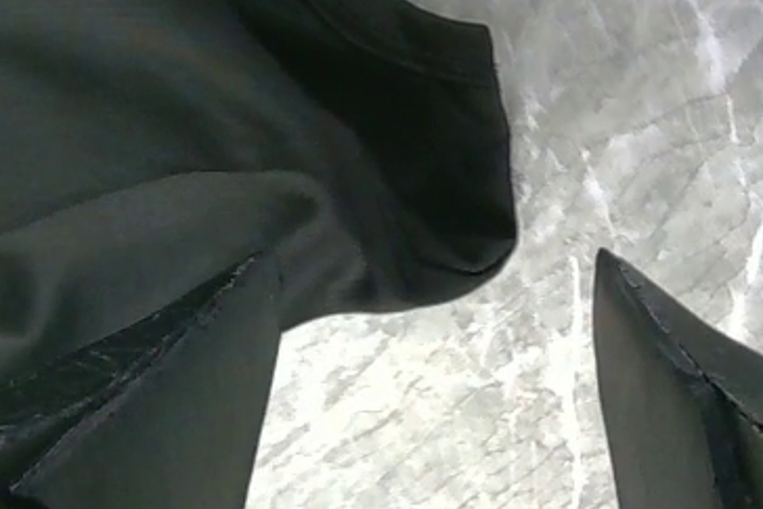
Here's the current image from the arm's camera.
How far forward, along the gripper's axis, is the black cloth at pixel [84, 68] from the tips of the jaws? Answer: 2.2 inches.
am i left of the black cloth at pixel [84, 68] Answer: No.
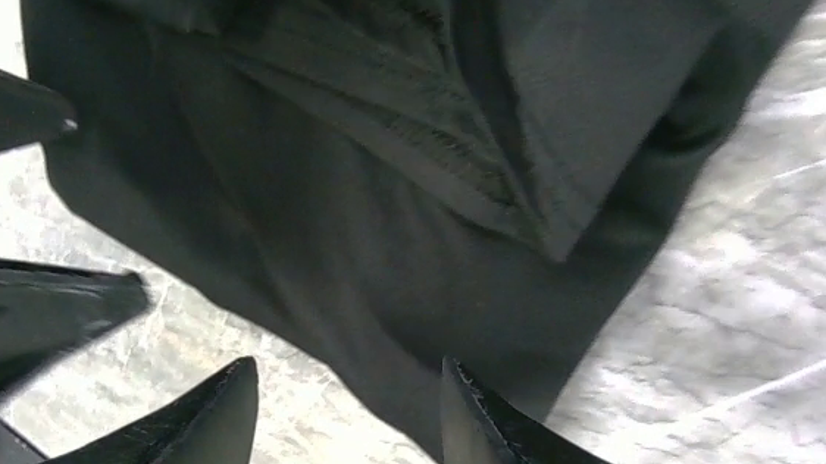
How far forward, along the gripper's axis, is the black cloth at pixel [412, 159] from the tips of the jaws? Answer: 1.7 inches.
am i left of the black cloth at pixel [412, 159] Answer: Yes.
